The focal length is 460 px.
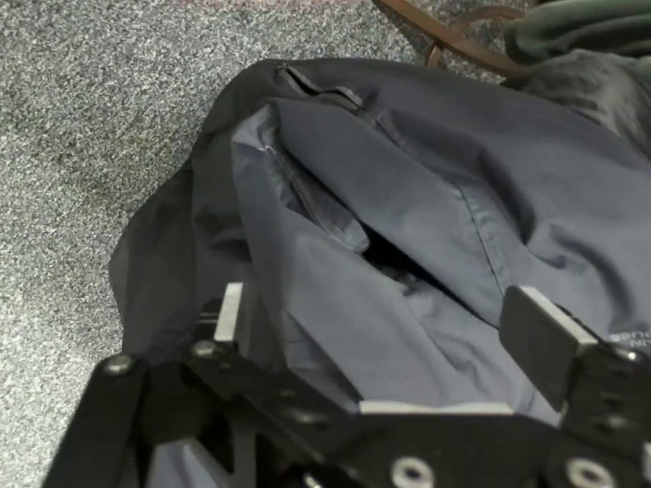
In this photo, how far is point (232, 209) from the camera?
1.481 feet

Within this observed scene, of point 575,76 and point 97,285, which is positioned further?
point 97,285

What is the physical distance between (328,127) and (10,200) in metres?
0.80

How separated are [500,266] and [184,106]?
75.7cm

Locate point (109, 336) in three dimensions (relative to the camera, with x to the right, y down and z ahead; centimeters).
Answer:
(-48.3, 20.7, 99.8)

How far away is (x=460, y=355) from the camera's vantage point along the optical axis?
0.891ft

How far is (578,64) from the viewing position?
0.34 meters

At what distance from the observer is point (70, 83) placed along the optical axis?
792 millimetres

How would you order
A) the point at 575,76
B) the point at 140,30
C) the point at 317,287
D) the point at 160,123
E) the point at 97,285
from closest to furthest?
the point at 317,287 < the point at 575,76 < the point at 140,30 < the point at 160,123 < the point at 97,285

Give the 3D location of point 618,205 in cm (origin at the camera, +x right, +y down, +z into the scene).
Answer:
(15.4, -2.0, 26.2)

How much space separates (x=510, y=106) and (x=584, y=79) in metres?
0.07

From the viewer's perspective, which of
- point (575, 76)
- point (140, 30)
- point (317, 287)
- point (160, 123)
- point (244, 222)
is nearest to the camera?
point (317, 287)

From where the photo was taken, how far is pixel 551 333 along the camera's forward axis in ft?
0.44

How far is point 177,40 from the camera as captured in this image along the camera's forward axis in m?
0.82

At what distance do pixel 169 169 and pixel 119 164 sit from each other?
95 mm

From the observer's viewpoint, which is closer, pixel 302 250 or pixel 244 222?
pixel 302 250

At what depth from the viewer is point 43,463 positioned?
1.07 metres

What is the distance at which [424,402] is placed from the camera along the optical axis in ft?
0.85

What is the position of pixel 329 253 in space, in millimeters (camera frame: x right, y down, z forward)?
(2, 6, 266)

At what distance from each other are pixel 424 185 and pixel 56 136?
792mm

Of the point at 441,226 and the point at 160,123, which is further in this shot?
the point at 160,123

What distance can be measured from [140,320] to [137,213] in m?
0.20

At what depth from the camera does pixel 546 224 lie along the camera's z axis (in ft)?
0.86
